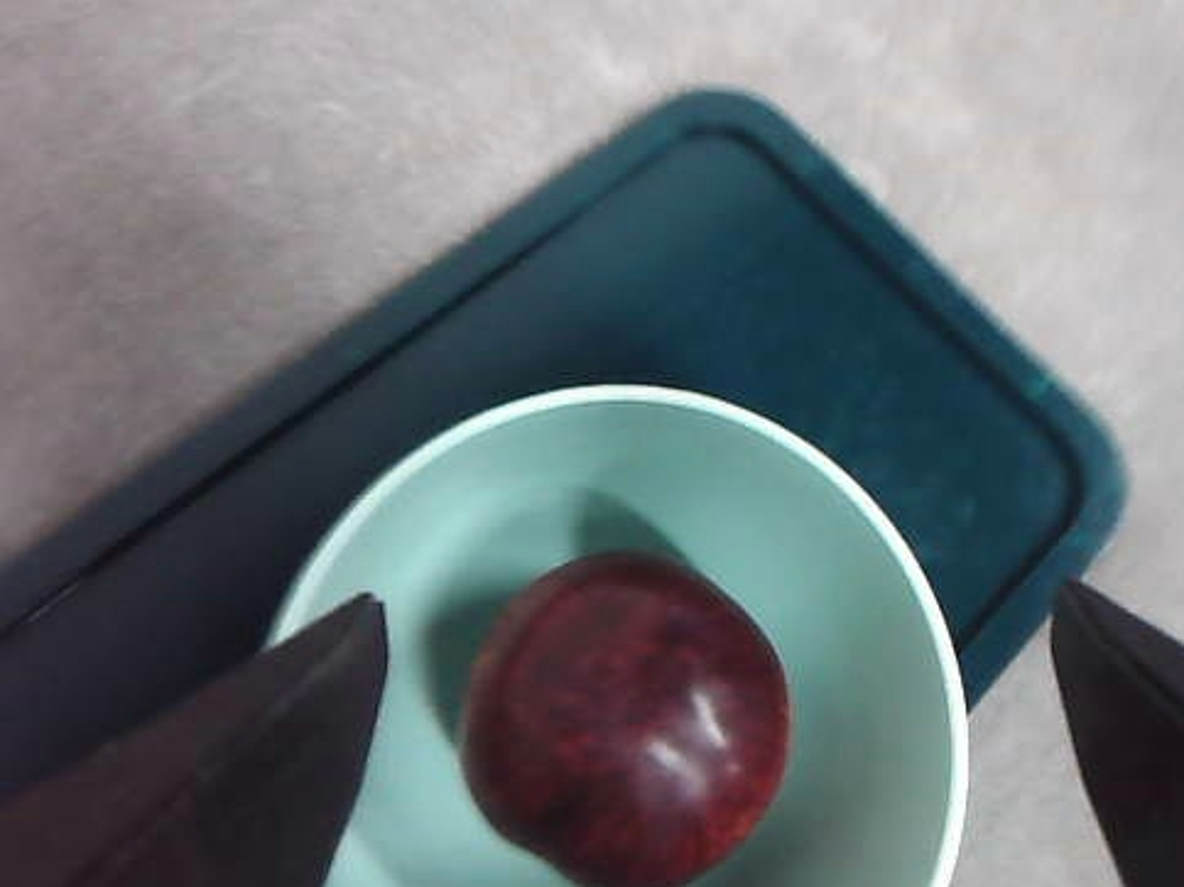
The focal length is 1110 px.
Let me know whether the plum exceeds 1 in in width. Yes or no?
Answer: yes
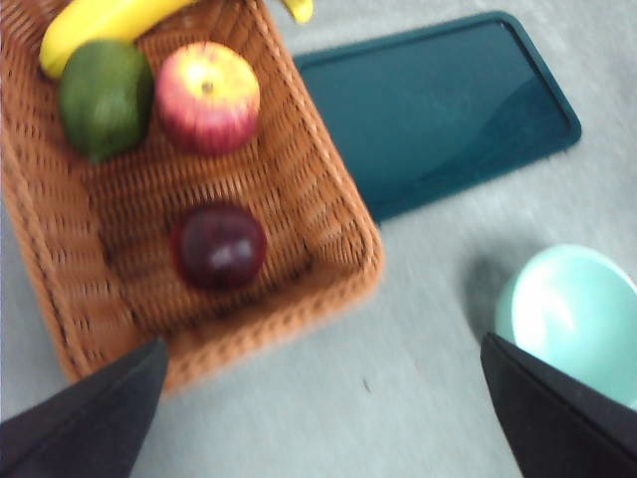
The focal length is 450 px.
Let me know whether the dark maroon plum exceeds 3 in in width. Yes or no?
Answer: no
